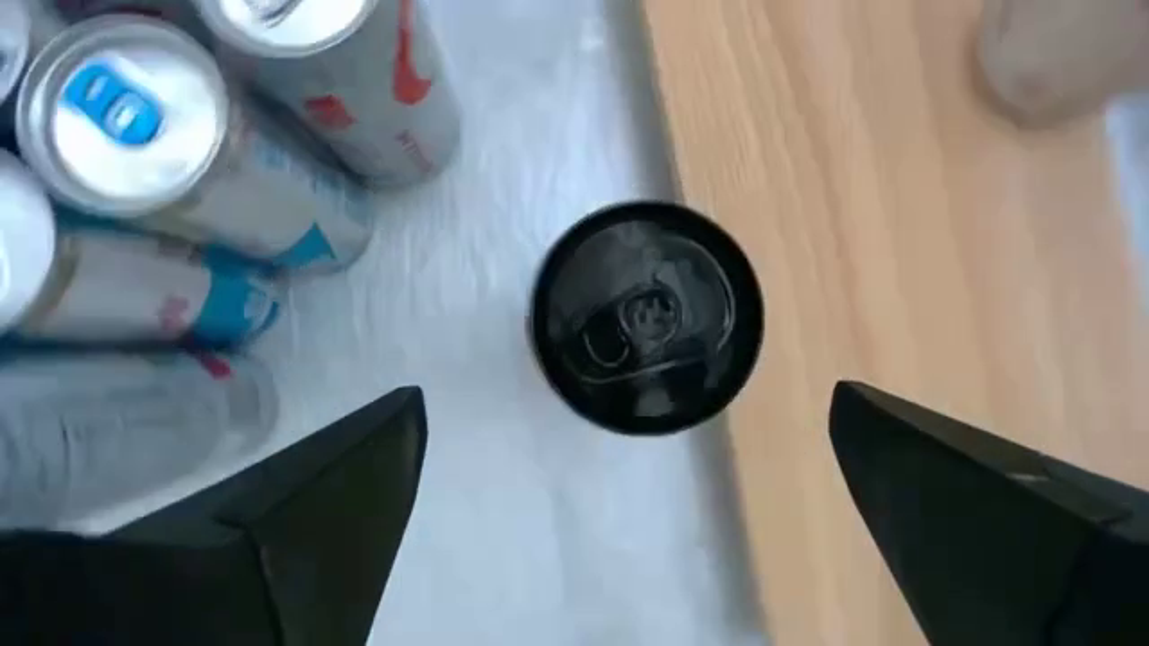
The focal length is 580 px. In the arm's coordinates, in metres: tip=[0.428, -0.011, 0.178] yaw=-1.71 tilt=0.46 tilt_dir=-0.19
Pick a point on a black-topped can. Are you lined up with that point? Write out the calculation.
Black-topped can: pixel (647, 322)
Going straight down, the gripper lands at: (615, 415)
Gap right in the image: about 0.007 m
Gap up in the image: about 0.021 m
Image right, in the arm's axes = (cos(yaw), sin(yaw)) = (cos(-1.71), sin(-1.71)) = (-0.139, -0.990)
Image up, in the arm's axes = (-sin(yaw), cos(yaw)) = (0.990, -0.139)
Move = gap right * image right + gap up * image up = 0.007 * (-0.139, -0.990) + 0.021 * (0.990, -0.139) = (0.020, -0.010) m
New position = tip + move = (0.428, -0.011) + (0.020, -0.010) = (0.448, -0.021) m
Distance to move = sqrt(0.020^2 + (-0.010)^2) = 0.022 m
Lined up (within 0.02 m)? 0.022 >= 0.02, so no
